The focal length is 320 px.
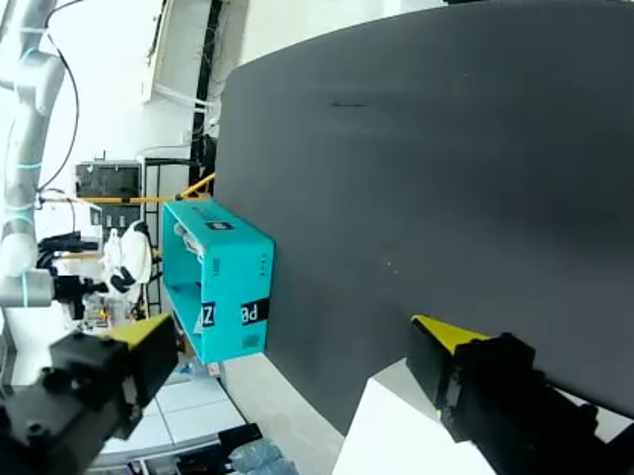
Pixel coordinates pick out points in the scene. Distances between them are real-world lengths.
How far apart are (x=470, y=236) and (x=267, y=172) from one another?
1.508 ft

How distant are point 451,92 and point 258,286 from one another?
0.523m

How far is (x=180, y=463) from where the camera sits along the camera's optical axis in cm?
220.5

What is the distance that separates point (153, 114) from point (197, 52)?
34.28 inches

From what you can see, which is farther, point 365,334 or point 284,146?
point 284,146

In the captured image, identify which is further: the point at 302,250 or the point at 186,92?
the point at 186,92

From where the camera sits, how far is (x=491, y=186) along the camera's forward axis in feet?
1.011

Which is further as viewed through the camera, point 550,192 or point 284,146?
point 284,146

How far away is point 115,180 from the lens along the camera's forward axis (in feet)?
8.046

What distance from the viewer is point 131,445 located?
6.986 ft

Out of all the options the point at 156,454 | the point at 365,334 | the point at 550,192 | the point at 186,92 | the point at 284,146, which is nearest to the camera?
the point at 550,192

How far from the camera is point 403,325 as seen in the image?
0.419m

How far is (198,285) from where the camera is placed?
3.266 feet

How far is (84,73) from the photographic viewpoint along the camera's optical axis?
2.201 meters

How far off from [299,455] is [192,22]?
14.169 feet

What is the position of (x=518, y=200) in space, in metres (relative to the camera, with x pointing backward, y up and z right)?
(-0.284, 0.033, 0.210)

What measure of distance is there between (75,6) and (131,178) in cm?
198.9

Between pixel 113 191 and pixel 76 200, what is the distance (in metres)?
0.438

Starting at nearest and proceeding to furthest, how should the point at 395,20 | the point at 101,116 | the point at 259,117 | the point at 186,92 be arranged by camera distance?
the point at 395,20 → the point at 259,117 → the point at 101,116 → the point at 186,92

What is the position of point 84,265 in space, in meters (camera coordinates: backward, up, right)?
(-2.686, -0.351, -2.382)

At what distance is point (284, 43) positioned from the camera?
1.918m

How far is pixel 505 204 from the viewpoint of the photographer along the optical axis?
0.297 meters

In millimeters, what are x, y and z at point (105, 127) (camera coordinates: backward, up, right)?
(-2523, 1058, -2066)
